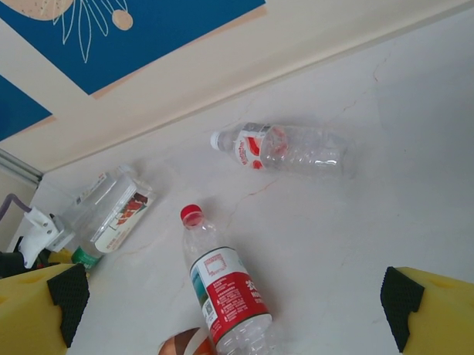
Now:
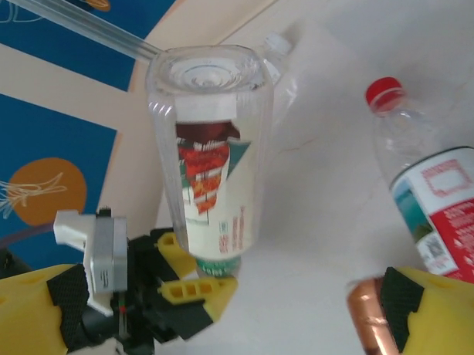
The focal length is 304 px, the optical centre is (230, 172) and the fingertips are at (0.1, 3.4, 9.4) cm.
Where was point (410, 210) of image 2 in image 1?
[198, 286]
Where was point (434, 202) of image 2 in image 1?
[208, 279]
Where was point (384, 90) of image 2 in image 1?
[190, 212]
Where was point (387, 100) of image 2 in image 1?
[192, 218]
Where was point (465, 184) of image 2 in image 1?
[223, 267]
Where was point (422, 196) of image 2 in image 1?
[203, 276]
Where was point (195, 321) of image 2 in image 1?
out of view
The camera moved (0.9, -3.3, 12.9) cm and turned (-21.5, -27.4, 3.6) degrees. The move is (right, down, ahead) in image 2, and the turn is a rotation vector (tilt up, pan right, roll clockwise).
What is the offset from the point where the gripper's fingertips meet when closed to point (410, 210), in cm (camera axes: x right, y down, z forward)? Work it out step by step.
In image 1: (198, 286)
Lens distortion: small
Corrected for the turn = (198, 286) rotated by (21.5, 27.4, -3.6) degrees = (352, 166)
Parallax in x = 352 - 410 = -58 px
Pixels from centre = 352 - 230 = 122 px
Depth = (focal length · move right - pixels from centre · move ahead) / parallax = (304 · 0.9 - 122 · 12.9) / (-58) = (273.6 - 1573.8) / (-58) = -1300.2 / (-58) = 22.4 cm
Right of the camera = (x - centre x) · depth / focal length = (410 - 230) · 22.4 / 304 = 13.3 cm
Down from the camera = (y - centre y) · depth / focal length = (210 - 172) · 22.4 / 304 = 2.8 cm
From the fingertips = (right, down, depth) - fingertips = (13.3, 2.8, 22.4) - (0.1, 3.4, 9.4) = (13.2, -0.6, 13.0) cm
Between the fingers? no
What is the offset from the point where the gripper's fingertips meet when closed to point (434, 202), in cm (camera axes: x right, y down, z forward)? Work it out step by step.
In image 1: (208, 279)
Lens distortion: small
Corrected for the turn = (208, 279) rotated by (21.5, 27.4, -3.6) degrees = (363, 159)
Parallax in x = 363 - 434 = -71 px
Pixels from centre = 363 - 230 = 133 px
Depth = (focal length · move right - pixels from centre · move ahead) / parallax = (304 · 0.9 - 133 · 12.9) / (-71) = (273.6 - 1715.7) / (-71) = -1442.1 / (-71) = 20.3 cm
Right of the camera ≈ 13.8 cm
Down from the camera ≈ 2.1 cm
From the fingertips = (right, down, depth) - fingertips = (13.8, 2.1, 20.3) - (0.1, 3.4, 9.4) = (13.7, -1.3, 10.9) cm
Between the fingers? no
